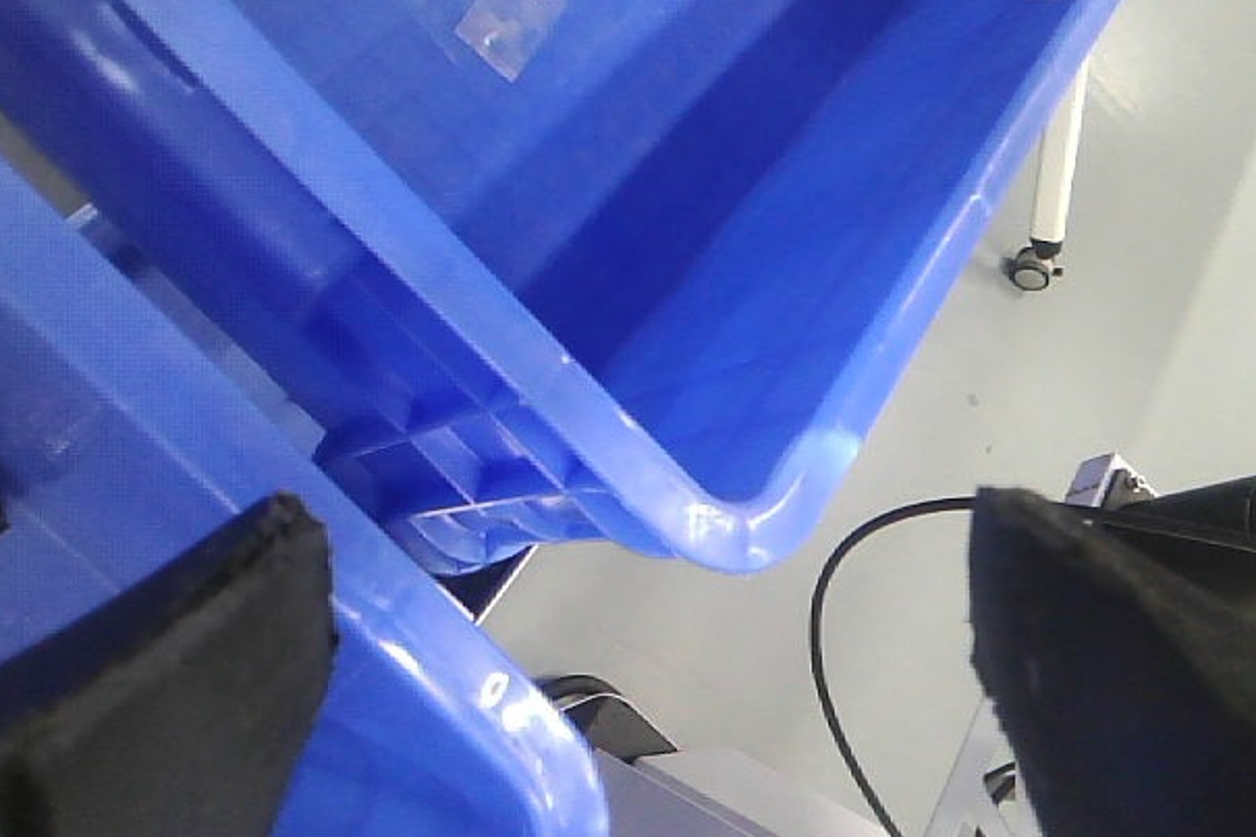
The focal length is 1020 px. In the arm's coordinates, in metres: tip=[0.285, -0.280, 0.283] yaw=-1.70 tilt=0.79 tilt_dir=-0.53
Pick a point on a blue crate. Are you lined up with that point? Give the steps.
Blue crate: pixel (586, 185)
Where the gripper would land, going straight down: (465, 652)
Error right in the image ≈ 0.077 m
Error up in the image ≈ 0.193 m
Image right, in the arm's axes = (cos(yaw), sin(yaw)) = (cos(-1.70), sin(-1.70)) = (-0.129, -0.992)
Image up, in the arm's axes = (-sin(yaw), cos(yaw)) = (0.992, -0.129)
Move = error right × image right + error up × image up = 0.077 × (-0.129, -0.992) + 0.193 × (0.992, -0.129) = (0.182, -0.101) m
Target = tip + move = (0.285, -0.280) + (0.182, -0.101) = (0.467, -0.381) m
Distance to move = √(0.182² + (-0.101)²) = 0.208 m
Lined up (within 0.02 m)? 0.208 ≥ 0.02, so no
